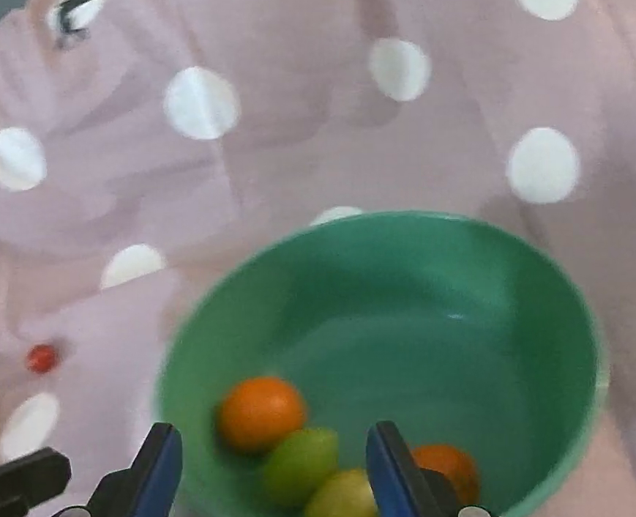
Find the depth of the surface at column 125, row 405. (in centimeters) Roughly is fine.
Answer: Its depth is about 29cm.
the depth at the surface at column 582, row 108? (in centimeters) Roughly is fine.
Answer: About 33cm from the camera.
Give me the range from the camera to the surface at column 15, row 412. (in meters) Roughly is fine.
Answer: Looks like 0.32m.
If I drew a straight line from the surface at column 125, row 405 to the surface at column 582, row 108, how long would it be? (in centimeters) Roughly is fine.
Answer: I'd say 44cm.
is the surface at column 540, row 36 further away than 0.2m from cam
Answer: Yes.
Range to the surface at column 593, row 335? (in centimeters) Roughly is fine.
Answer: 16cm, roughly.
